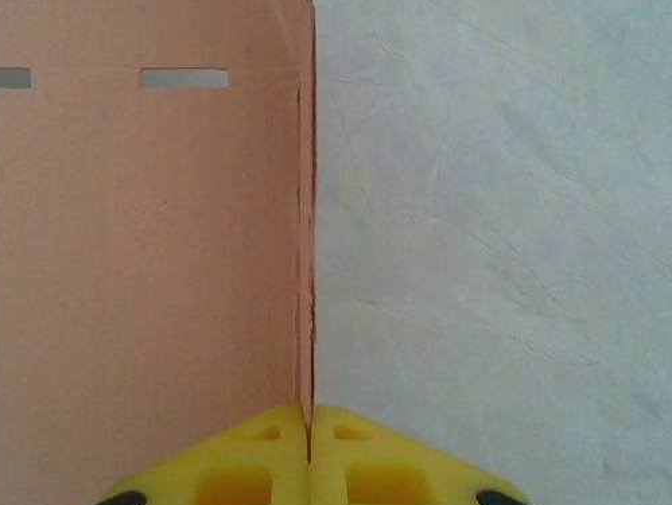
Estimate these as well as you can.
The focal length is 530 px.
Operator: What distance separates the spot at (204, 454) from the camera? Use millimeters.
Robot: 73
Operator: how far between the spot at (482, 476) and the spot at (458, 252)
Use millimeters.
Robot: 138
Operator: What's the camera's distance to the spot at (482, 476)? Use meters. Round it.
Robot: 0.07
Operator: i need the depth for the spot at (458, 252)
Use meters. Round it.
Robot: 0.20
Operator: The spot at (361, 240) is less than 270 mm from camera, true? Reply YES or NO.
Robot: YES
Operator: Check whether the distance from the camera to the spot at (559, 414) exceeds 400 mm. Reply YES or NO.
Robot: NO
